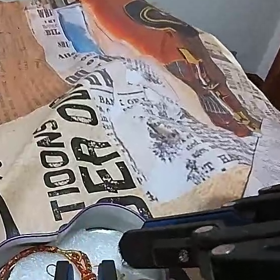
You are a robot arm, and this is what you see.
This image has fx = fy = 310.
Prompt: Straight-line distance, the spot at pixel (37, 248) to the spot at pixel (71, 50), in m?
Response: 0.445

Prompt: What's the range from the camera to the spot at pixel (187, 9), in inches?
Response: 61.7

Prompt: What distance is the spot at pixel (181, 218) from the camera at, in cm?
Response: 14.7

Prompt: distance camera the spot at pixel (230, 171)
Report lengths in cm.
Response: 24.4

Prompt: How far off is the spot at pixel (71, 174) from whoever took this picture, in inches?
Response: 8.8

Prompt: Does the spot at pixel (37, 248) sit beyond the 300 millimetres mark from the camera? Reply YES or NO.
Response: NO

